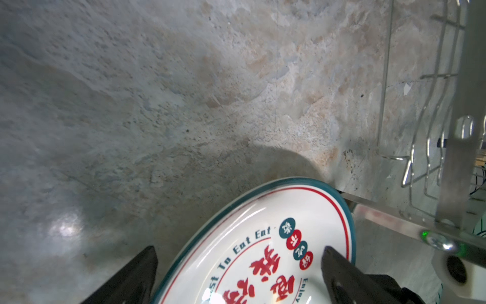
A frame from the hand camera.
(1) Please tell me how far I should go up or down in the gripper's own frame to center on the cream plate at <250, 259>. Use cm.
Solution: 4 cm down
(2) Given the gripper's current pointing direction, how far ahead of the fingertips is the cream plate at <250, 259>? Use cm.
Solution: 2 cm
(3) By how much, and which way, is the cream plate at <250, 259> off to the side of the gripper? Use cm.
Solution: 1 cm to the right
